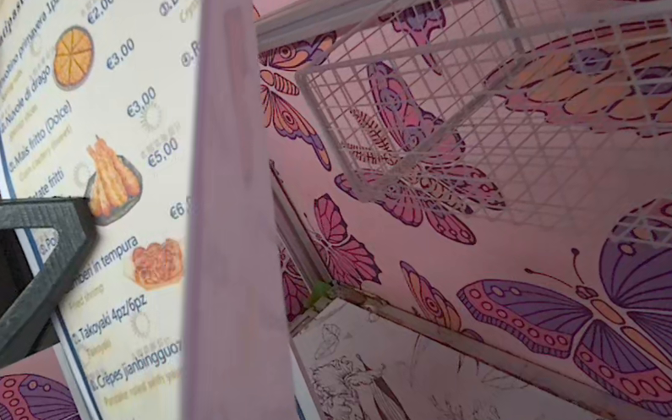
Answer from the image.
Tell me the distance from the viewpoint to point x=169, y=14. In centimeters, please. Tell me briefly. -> Somewhere near 16.2 cm.
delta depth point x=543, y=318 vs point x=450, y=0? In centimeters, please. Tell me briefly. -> About 16.2 cm further away.
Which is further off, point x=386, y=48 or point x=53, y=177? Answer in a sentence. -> Point x=386, y=48 is further away.
